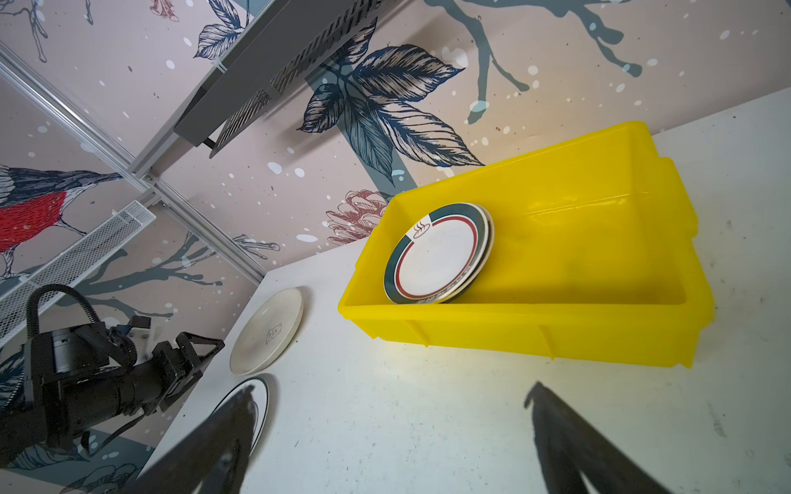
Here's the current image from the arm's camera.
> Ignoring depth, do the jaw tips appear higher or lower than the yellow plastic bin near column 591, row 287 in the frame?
In the frame, the jaw tips appear lower than the yellow plastic bin near column 591, row 287.
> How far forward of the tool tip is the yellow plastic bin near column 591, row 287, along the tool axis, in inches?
About 7.7 inches along the axis.
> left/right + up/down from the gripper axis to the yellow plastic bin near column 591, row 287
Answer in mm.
Go 227 millimetres right and 97 millimetres down.
